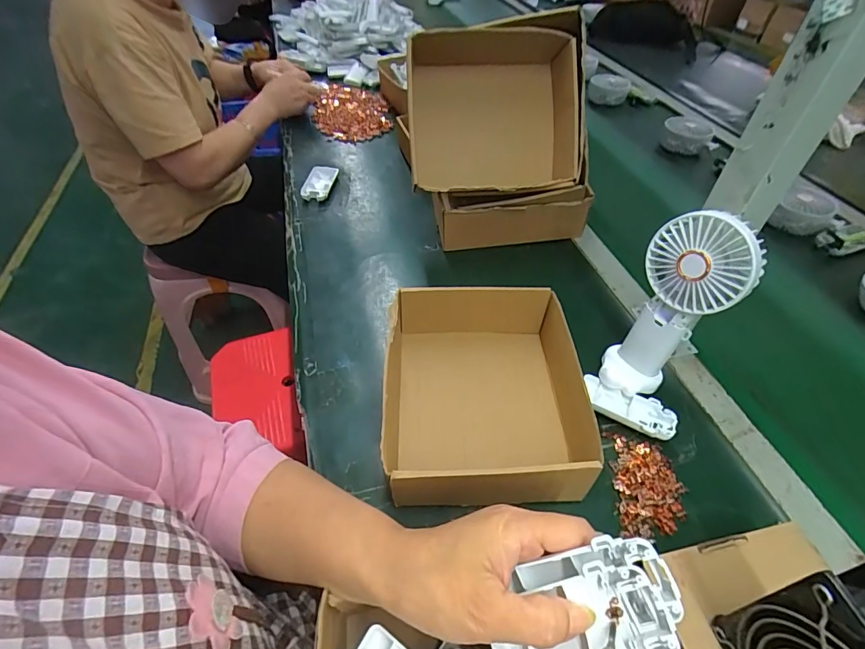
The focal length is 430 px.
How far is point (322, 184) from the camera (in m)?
0.75
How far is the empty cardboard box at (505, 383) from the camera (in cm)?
42.8
